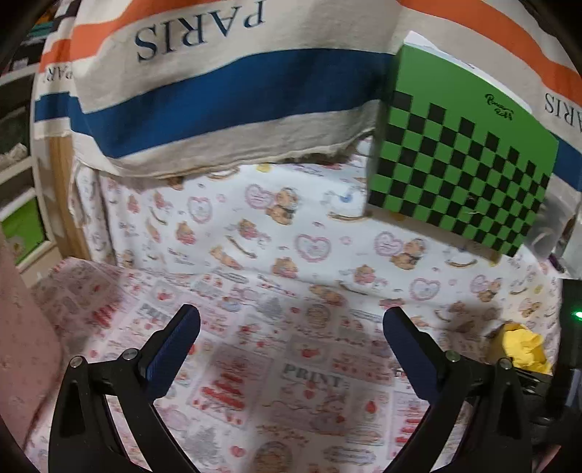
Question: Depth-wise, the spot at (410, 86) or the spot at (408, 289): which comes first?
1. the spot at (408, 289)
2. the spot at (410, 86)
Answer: 2

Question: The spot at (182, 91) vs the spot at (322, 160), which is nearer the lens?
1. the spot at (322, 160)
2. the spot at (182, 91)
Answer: 2

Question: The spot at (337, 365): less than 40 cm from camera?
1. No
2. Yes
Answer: 2

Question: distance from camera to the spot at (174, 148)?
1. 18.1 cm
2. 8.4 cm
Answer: 1

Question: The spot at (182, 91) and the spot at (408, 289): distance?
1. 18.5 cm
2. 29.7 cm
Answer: 2

